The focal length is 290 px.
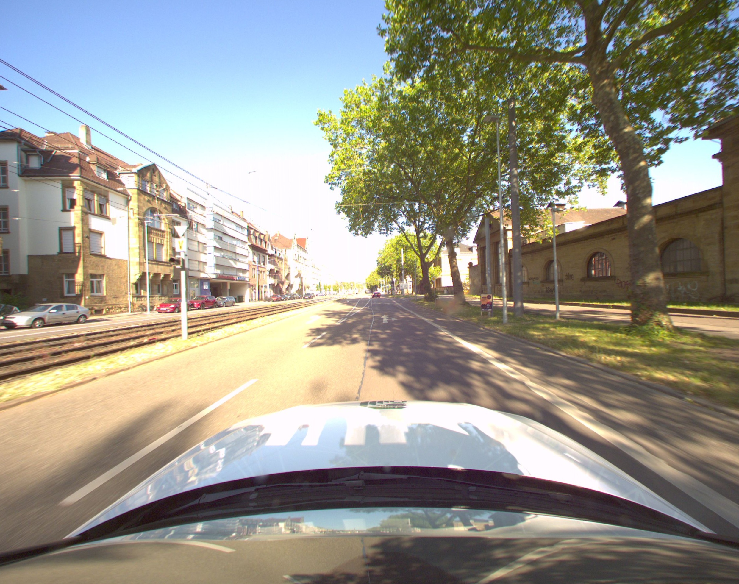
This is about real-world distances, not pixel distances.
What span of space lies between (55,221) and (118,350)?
26937 millimetres

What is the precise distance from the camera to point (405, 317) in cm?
1740

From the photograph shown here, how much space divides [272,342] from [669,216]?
20733mm

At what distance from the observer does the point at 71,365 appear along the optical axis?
644cm

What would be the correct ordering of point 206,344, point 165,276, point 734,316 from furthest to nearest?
point 165,276
point 734,316
point 206,344

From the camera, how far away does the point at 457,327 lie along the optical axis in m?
12.4

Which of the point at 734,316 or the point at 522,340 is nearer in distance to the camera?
the point at 522,340

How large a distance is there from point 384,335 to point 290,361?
4.43m

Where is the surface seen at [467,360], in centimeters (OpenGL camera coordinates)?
(220, -150, -636)

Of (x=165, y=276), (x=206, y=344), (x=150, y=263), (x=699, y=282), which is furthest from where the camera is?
(x=165, y=276)

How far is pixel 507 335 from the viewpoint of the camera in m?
9.81

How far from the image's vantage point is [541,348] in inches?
302

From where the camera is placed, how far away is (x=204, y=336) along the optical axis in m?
10.2

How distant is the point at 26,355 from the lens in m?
8.27

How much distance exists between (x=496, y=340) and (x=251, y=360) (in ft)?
23.2

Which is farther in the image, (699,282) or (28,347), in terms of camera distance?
(699,282)

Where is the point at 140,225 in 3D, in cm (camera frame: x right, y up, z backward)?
(-2352, 675, -3073)

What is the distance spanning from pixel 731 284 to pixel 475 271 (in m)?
31.1

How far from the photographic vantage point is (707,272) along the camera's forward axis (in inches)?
523

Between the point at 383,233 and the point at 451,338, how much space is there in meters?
20.5

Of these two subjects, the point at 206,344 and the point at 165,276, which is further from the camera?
the point at 165,276

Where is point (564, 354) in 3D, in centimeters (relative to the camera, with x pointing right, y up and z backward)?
(465, -146, -669)

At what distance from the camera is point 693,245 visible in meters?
14.2
